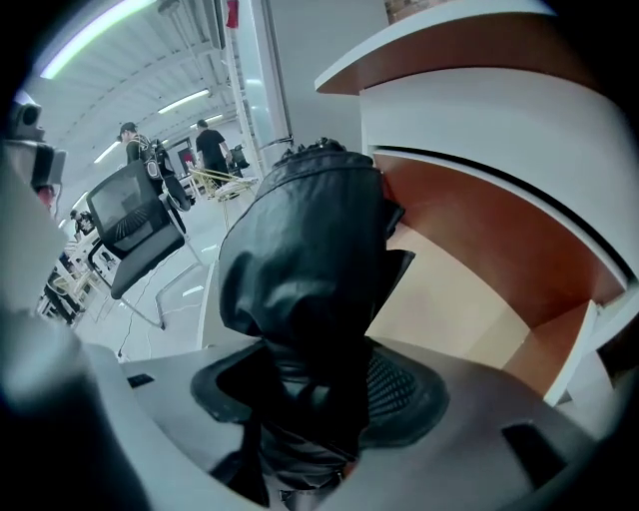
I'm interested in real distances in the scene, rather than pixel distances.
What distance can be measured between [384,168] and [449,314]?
0.209 metres

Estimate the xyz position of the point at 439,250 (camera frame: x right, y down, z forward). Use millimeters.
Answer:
(176, -14, 187)

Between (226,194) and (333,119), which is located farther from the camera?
(226,194)

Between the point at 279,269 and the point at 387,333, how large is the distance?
6.43 inches

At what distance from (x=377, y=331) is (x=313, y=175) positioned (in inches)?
7.20

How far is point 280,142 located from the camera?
381mm

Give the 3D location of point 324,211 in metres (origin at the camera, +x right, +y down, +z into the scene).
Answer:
(0.003, -0.024, 0.071)

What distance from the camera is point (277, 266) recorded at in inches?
2.80

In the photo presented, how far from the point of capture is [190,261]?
44.06 inches

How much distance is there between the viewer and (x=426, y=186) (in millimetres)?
143

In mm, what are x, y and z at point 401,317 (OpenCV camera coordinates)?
(102, 72, 167)

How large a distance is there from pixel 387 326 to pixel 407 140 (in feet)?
0.693

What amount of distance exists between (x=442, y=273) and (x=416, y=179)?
0.127m

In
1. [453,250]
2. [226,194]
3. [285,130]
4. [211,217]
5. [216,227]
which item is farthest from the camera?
[211,217]

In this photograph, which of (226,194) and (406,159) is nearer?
(406,159)

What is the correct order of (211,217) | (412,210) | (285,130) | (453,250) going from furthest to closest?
(211,217) > (285,130) > (412,210) > (453,250)

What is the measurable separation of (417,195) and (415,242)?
3.00 inches

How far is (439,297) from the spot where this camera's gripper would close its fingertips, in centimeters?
16.5

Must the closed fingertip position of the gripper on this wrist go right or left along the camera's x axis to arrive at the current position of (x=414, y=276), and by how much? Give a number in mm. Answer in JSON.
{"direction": "right", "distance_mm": 138}

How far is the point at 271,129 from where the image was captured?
369mm

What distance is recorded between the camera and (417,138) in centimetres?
10.4

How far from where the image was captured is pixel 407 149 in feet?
0.447

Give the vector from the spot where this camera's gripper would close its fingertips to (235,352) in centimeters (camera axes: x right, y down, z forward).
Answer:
(-4.0, -0.1, -3.7)

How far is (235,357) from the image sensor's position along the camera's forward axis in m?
0.065

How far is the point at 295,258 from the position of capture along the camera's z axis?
0.071 meters

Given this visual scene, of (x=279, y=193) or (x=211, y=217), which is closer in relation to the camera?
(x=279, y=193)

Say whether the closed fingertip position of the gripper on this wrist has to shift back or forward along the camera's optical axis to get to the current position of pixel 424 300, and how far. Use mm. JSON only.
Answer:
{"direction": "forward", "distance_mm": 57}
